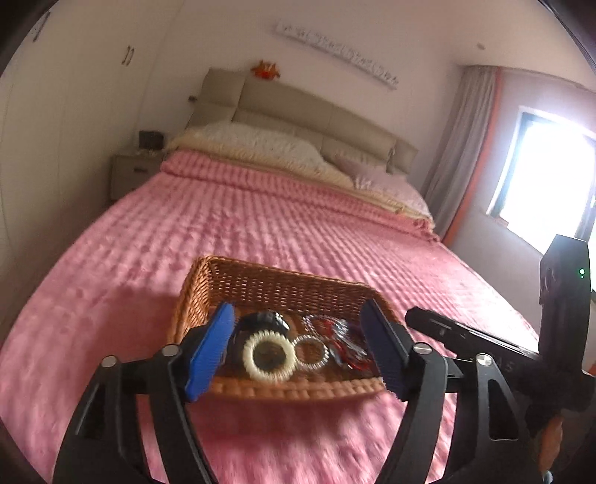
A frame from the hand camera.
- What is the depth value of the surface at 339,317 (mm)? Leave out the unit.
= 354
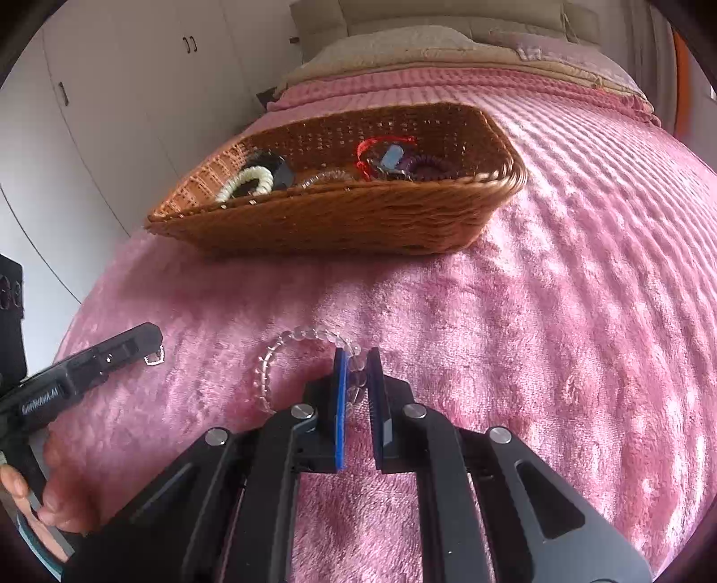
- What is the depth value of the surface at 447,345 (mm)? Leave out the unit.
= 128
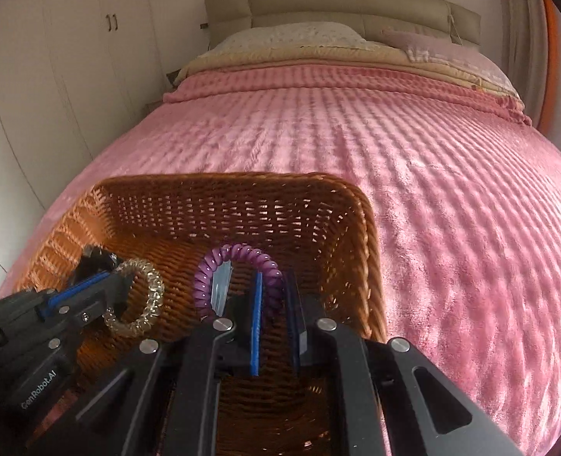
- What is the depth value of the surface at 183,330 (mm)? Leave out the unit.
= 147
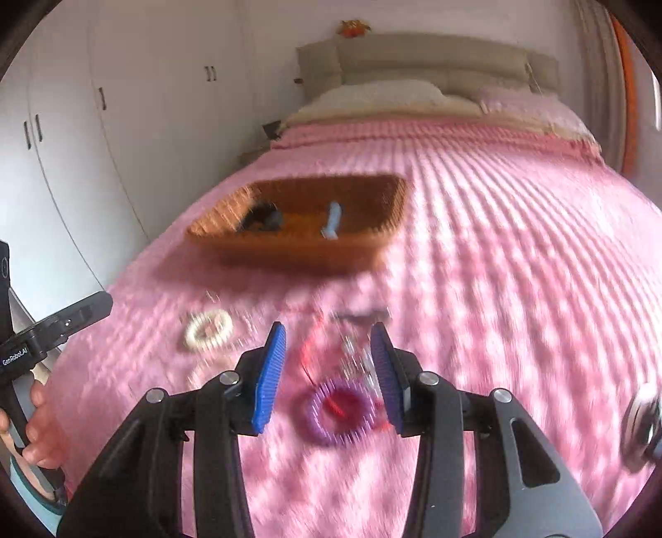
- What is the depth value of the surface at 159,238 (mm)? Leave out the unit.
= 483
